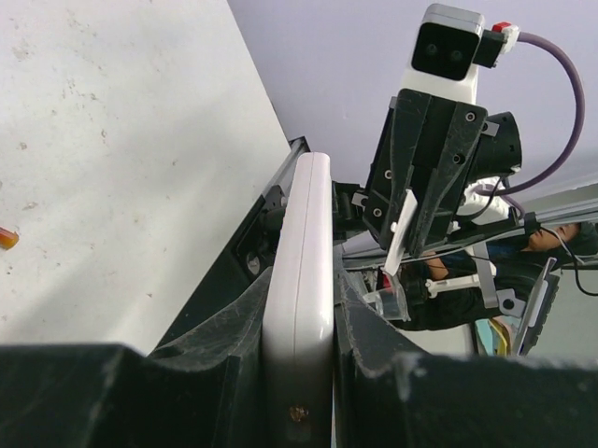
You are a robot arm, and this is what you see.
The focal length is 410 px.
Prompt: For this image, determine the depth of the spot at (243, 82). A rough figure will do. Answer in a sentence.
Response: It's 66cm away.

Prompt: How far is it from the spot at (351, 250) over to the spot at (243, 82)? A rough figure will do. Tell me briefly.
Response: roughly 48cm

Prompt: What's the as-the-crow-flies distance from the spot at (528, 142) to the spot at (410, 233)? A rough figure will do. Tell me briefly.
Response: Straight line: 67cm.

